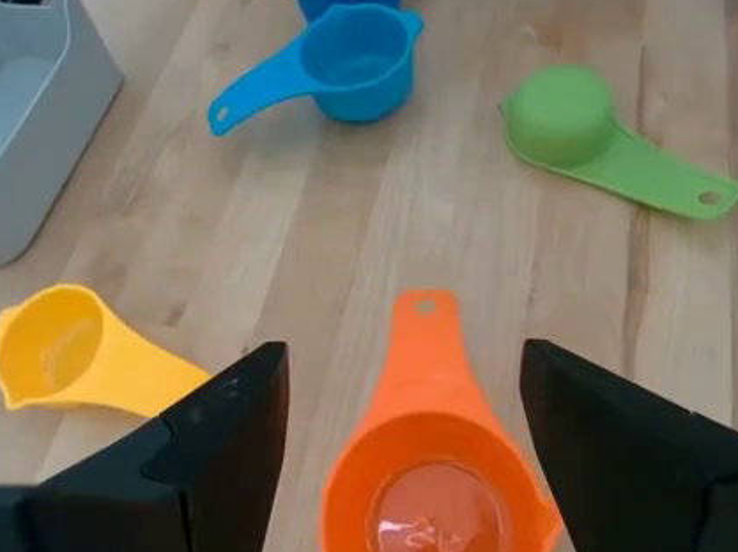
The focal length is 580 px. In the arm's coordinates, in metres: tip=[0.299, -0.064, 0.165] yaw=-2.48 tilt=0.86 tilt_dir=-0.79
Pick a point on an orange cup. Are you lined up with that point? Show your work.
Orange cup: at (438, 503)
Going straight down, the gripper lands at: (433, 497)
Gap right in the image: about 0.002 m
Gap up in the image: about -0.003 m
Image right, in the arm's axes = (cos(yaw), sin(yaw)) = (cos(-2.48), sin(-2.48)) = (-0.789, -0.614)
Image up, in the arm's axes = (-sin(yaw), cos(yaw)) = (0.614, -0.789)
Move = gap right * image right + gap up * image up = 0.002 * (-0.789, -0.614) + (-0.003) * (0.614, -0.789) = (-0.003, 0.001) m
Target = tip + move = (0.299, -0.064) + (-0.003, 0.001) = (0.296, -0.063) m
Distance to move = sqrt((-0.003)^2 + 0.001^2) = 0.003 m
Lined up (within 0.02 m)? 0.003 < 0.02, so yes
